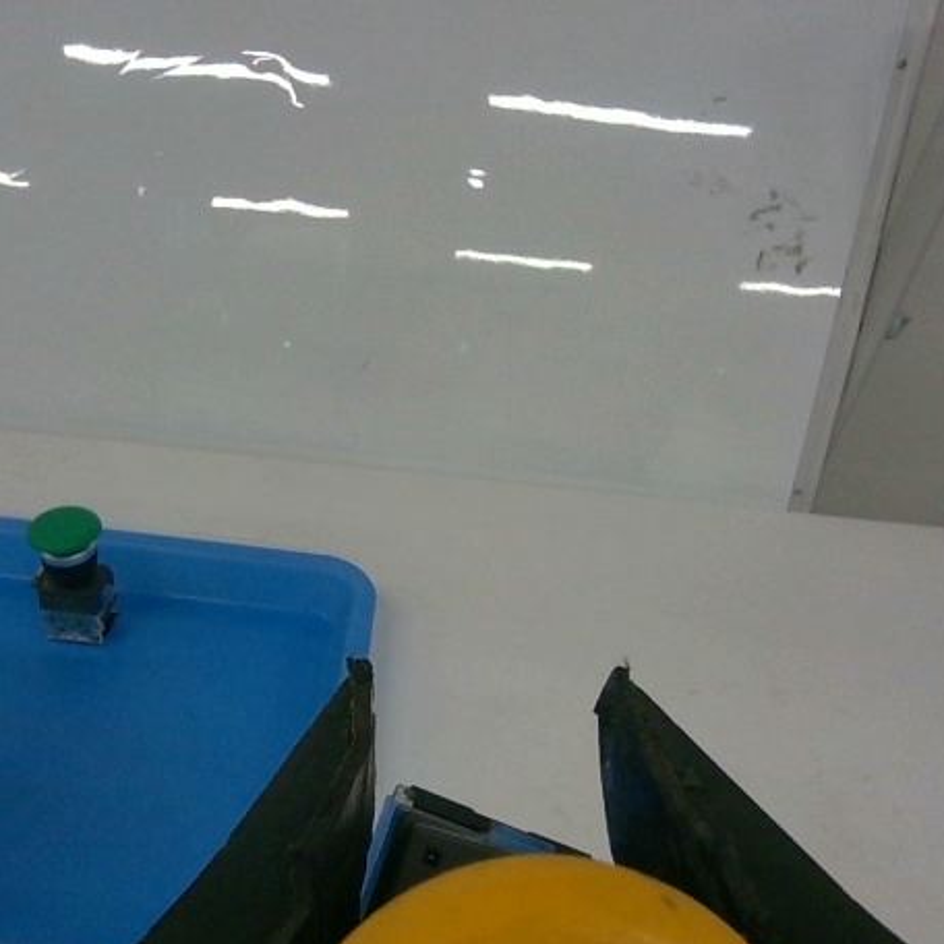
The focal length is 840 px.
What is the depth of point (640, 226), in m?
0.616
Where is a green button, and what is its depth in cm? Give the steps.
Pixel: (61, 533)
Edges: (27, 531), (100, 531)
Span in pixels = 100 - 27 = 73 px
Real span ≈ 3.7 cm
Distance from the camera = focal length * real span / span in pixels = 840 * 3.7 / 73 = 42.6 cm
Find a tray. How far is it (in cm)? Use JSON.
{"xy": [34, 791], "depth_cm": 40.0}
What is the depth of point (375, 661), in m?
0.490
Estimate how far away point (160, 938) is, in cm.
6.2
